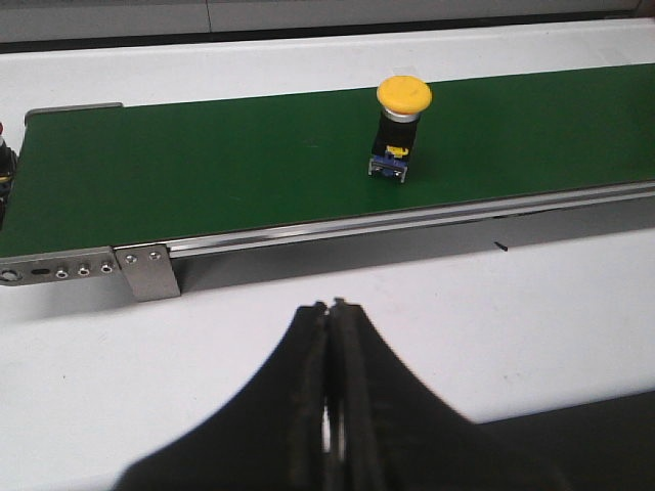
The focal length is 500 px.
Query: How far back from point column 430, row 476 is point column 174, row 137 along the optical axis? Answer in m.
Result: It's 0.356 m deeper.
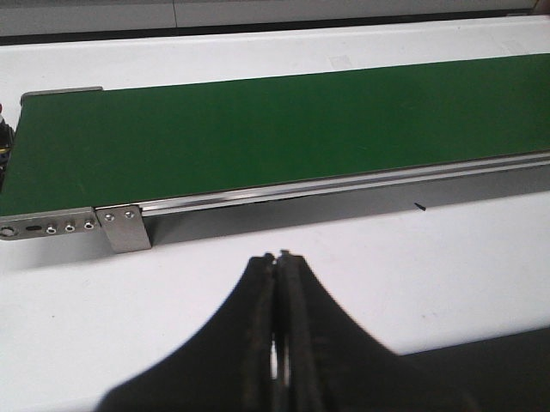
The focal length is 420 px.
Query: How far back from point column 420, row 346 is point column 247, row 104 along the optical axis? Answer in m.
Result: It's 0.075 m deeper.
